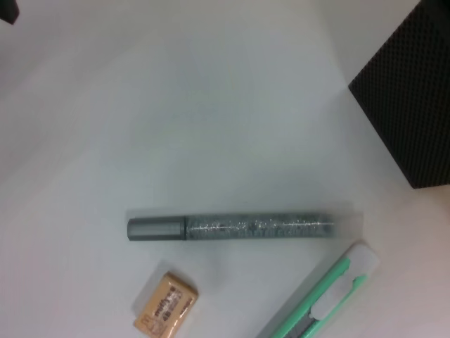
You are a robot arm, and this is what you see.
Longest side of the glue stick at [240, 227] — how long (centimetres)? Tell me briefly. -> Maybe 13.2 cm.
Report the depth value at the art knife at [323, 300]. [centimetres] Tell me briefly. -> About 23.0 cm from the camera.
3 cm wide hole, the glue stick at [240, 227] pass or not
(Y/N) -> Y
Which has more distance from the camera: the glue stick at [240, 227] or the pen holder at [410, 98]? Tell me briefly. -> Probably the glue stick.
